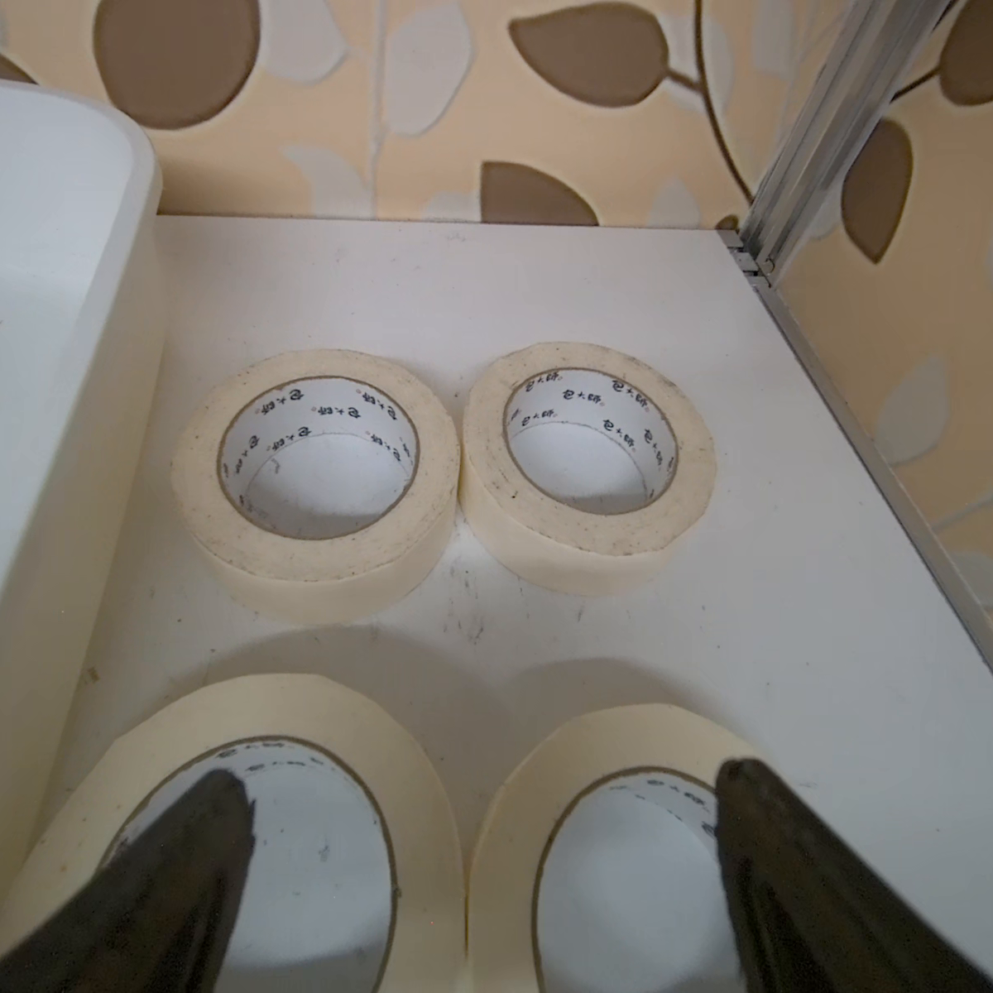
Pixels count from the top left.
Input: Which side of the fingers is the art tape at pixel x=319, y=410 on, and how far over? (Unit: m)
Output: It's 0.074 m to the left.
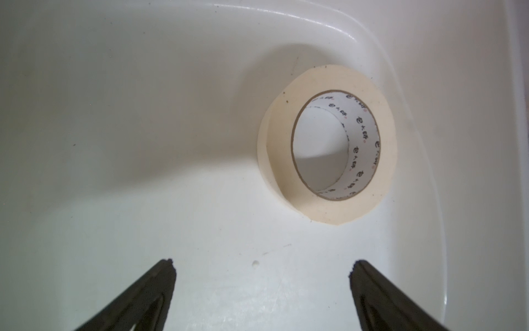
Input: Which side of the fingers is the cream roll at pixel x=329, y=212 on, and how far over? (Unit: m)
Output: It's 0.051 m to the right.
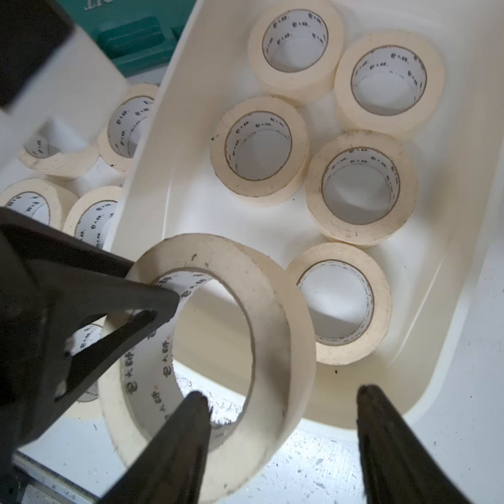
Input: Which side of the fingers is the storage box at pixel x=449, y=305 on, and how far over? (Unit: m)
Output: It's 0.140 m to the right.
